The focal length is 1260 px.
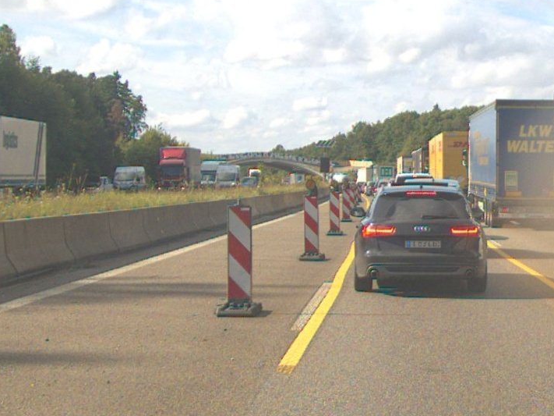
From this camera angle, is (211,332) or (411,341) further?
(211,332)

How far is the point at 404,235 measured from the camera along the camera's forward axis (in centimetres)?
1665

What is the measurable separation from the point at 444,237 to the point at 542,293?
1828 millimetres

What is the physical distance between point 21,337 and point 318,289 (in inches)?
245

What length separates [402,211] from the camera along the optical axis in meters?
16.7

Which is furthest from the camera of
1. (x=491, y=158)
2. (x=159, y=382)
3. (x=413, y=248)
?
(x=491, y=158)

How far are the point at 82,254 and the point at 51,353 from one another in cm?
1241

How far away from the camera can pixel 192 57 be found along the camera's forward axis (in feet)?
48.7

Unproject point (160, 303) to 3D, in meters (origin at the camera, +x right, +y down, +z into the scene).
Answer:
(-1.42, 1.12, 15.94)

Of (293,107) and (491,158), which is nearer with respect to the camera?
(293,107)

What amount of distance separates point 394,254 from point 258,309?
2697 mm

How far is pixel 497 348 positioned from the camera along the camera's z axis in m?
11.5

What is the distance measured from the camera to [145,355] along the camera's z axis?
11282 mm

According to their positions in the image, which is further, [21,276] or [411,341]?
[21,276]

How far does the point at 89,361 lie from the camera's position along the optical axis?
1089 centimetres

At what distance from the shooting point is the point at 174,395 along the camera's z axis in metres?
9.13

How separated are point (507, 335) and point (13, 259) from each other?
9.97m

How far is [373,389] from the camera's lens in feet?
30.3

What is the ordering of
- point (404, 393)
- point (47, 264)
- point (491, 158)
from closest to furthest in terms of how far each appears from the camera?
point (404, 393), point (47, 264), point (491, 158)

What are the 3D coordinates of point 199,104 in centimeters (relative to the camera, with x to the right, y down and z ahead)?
(-88, -112, 1466)

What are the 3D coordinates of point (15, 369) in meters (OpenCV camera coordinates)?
(-2.09, 1.24, 10.54)

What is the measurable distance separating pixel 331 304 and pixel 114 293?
131 inches

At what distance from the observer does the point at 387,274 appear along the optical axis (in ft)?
54.8
